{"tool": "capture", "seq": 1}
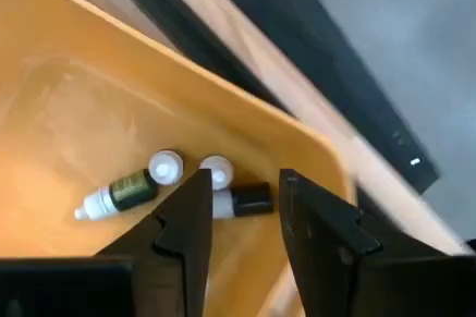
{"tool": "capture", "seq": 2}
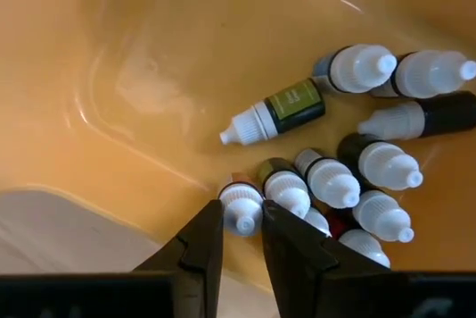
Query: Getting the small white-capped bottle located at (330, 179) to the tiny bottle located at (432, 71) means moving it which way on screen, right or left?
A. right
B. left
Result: A.
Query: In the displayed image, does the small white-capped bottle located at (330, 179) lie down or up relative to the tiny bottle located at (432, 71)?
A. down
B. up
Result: A.
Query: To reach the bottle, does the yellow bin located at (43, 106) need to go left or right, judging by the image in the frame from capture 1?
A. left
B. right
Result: B.
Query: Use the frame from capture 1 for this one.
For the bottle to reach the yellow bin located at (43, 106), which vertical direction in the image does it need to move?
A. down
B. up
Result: B.
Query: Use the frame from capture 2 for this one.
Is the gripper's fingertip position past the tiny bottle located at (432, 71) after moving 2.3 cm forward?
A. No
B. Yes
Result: B.
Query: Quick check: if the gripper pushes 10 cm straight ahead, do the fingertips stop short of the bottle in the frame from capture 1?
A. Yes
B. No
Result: B.
